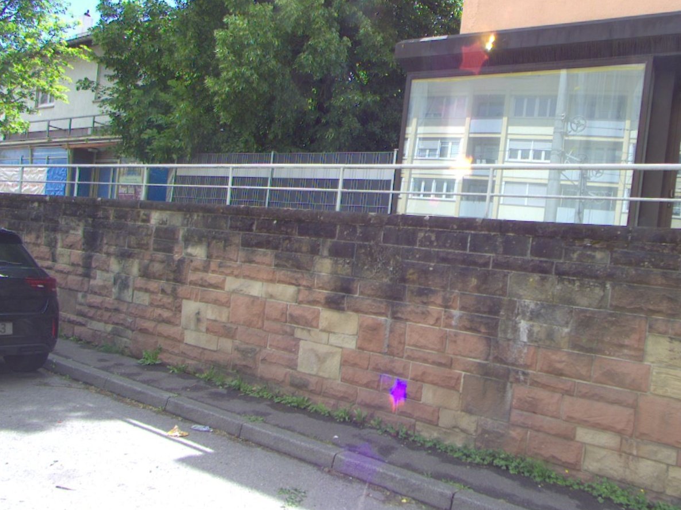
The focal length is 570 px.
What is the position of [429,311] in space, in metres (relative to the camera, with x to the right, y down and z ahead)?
(0.75, 0.45, 4.70)

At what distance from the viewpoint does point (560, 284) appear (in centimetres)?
404

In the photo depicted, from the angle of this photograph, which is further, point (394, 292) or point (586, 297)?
point (394, 292)

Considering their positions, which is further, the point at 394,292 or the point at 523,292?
the point at 394,292

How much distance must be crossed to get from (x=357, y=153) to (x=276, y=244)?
146 inches

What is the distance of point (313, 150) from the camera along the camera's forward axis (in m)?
10.6

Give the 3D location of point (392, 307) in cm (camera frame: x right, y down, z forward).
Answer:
(46, 44, 494)

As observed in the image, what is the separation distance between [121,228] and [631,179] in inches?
251

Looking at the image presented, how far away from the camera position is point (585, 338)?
390 centimetres

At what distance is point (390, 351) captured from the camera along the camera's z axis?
4918mm

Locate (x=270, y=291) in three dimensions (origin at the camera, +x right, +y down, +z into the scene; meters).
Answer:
(-0.69, 0.37, 5.84)

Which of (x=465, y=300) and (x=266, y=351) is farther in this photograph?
(x=266, y=351)

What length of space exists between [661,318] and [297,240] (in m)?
3.32

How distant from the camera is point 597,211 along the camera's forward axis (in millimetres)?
7309

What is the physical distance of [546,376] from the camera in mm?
4062

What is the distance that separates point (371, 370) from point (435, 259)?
1.15 meters

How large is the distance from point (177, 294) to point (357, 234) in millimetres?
2574

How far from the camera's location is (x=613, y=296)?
12.6ft

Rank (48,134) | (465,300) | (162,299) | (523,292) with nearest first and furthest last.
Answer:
(523,292) < (465,300) < (162,299) < (48,134)

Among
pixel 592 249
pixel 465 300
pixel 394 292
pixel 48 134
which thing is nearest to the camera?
pixel 592 249

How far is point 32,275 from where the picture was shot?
600 centimetres

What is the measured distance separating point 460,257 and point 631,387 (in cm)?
161

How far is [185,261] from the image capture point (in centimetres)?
668
